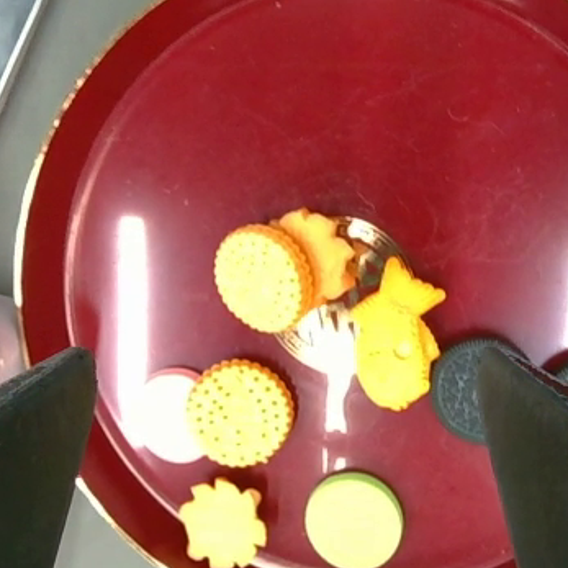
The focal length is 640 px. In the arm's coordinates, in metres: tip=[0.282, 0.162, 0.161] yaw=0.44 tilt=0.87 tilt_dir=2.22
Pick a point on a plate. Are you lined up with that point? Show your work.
Plate: at (432, 58)
Spot straight below the gripper: (361, 313)
Error right in the image ~ 0.029 m
Error up in the image ~ 0.110 m
Image right, in the arm's axes = (cos(yaw), sin(yaw)) = (cos(0.44), sin(0.44)) = (0.905, 0.426)
Image up, in the arm's axes = (-sin(yaw), cos(yaw)) = (-0.426, 0.905)
Move = error right * image right + error up * image up = 0.029 * (0.905, 0.426) + 0.110 * (-0.426, 0.905) = (-0.021, 0.112) m
New position = tip + move = (0.282, 0.162) + (-0.021, 0.112) = (0.261, 0.274) m
Distance to move = sqrt((-0.021)**2 + 0.112**2) = 0.114 m
Lined up (within 0.02 m)? 0.114 >= 0.02, so no
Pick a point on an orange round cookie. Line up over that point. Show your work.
Orange round cookie: at (264, 277)
Spot straight below the gripper: (361, 313)
Error right in the image ~ -0.041 m
Error up in the image ~ 0.016 m
Image right, in the arm's axes = (cos(yaw), sin(yaw)) = (cos(0.44), sin(0.44)) = (0.905, 0.426)
Image up, in the arm's axes = (-sin(yaw), cos(yaw)) = (-0.426, 0.905)
Move = error right * image right + error up * image up = -0.041 * (0.905, 0.426) + 0.016 * (-0.426, 0.905) = (-0.044, -0.003) m
New position = tip + move = (0.282, 0.162) + (-0.044, -0.003) = (0.238, 0.159) m
Distance to move = sqrt((-0.044)**2 + (-0.003)**2) = 0.044 m
Lined up already (within 0.02 m)? 0.044 >= 0.02, so no
